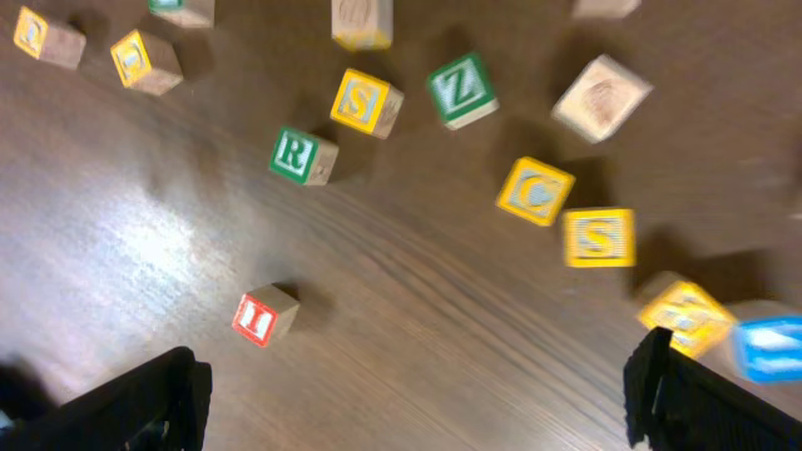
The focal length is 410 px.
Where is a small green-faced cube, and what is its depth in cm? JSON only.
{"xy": [460, 88], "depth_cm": 22.8}
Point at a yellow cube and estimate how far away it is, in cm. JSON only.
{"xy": [599, 229], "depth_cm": 21.3}
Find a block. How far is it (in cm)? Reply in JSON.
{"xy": [608, 92], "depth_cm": 20.6}
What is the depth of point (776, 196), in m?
0.215
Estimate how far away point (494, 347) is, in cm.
26.6
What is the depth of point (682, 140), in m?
0.225
